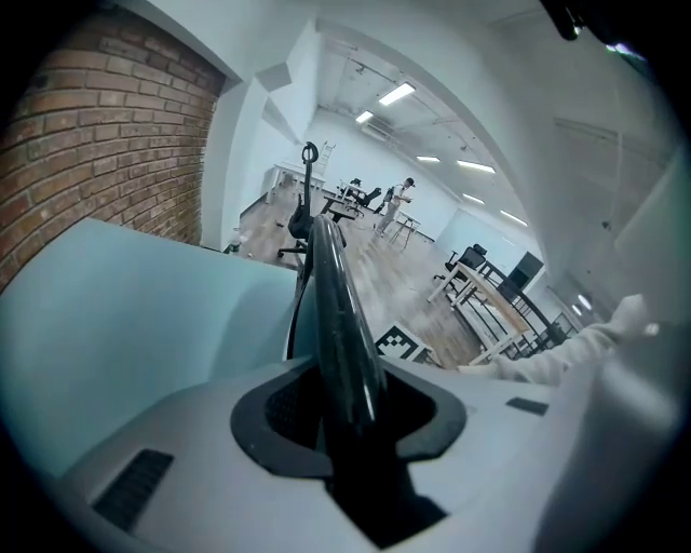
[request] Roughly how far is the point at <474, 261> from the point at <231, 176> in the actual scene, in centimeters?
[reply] 441.0
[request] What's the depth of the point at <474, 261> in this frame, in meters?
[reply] 3.140
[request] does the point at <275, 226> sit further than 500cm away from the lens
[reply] No
